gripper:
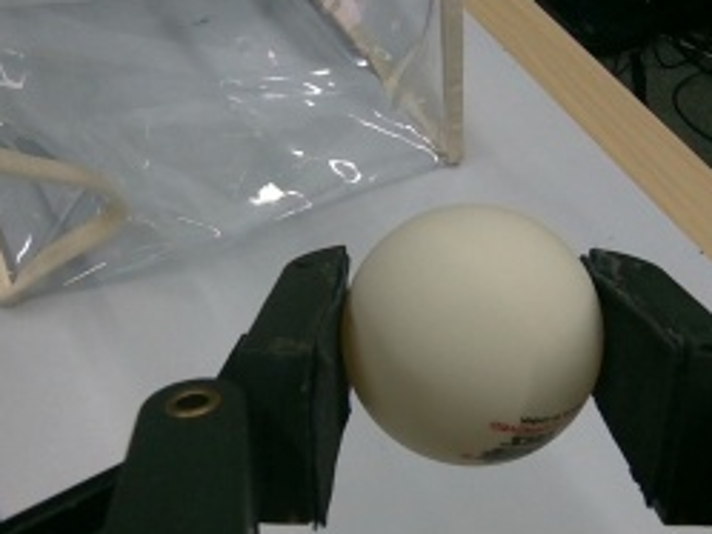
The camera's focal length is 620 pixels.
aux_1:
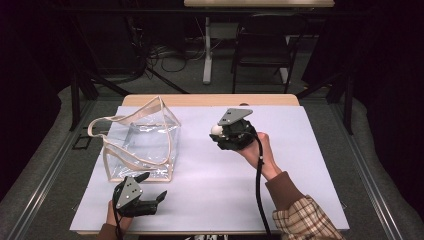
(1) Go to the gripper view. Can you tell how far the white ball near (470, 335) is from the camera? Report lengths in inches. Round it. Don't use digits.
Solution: Three inches
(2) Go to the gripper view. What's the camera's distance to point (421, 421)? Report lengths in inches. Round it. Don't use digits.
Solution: Three inches
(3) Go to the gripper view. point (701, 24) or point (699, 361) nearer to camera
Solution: Point (699, 361)
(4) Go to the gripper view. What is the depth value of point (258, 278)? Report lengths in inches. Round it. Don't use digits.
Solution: Twelve inches
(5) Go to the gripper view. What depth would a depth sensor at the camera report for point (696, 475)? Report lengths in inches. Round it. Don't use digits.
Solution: Three inches
